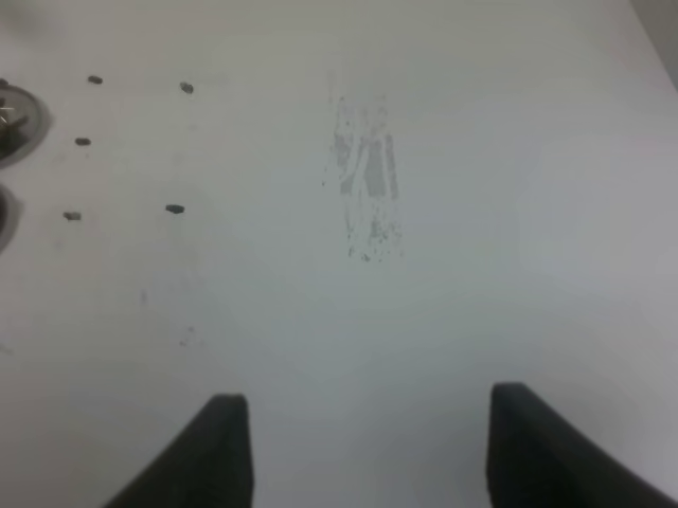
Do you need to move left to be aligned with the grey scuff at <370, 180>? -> No.
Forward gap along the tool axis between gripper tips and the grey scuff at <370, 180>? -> About 0.367 m.
